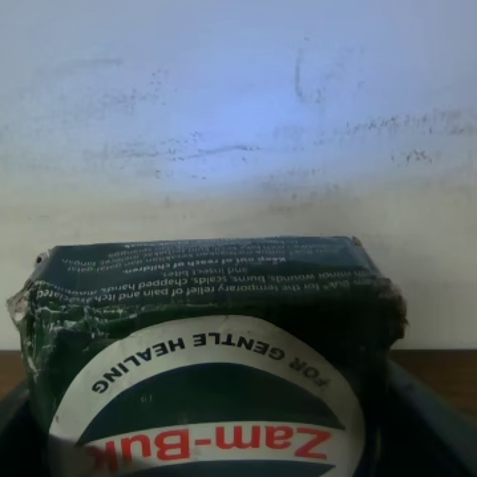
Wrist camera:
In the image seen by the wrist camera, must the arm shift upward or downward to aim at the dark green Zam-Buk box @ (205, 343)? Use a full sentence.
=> For the fingers to point right at the dark green Zam-Buk box @ (205, 343), the wrist-cam view says move up.
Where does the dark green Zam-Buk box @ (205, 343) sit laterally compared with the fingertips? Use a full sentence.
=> Relative to the jaws, the side-to-side position of the dark green Zam-Buk box @ (205, 343) is 0.2 cm to the right.
